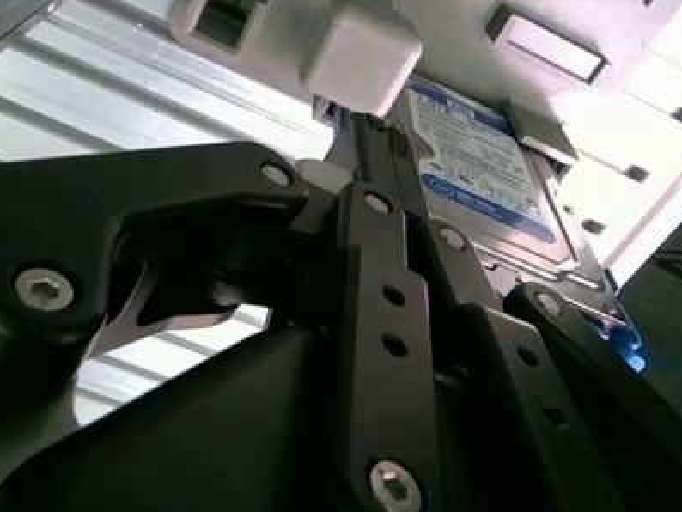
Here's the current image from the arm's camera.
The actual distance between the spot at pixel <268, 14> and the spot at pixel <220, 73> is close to 43 mm.
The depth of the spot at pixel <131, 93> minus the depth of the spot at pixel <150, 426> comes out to 285 mm.
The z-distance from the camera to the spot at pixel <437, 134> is 284 mm.
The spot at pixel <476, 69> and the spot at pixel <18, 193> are 290 mm apart.
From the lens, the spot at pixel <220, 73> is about 346 mm away.
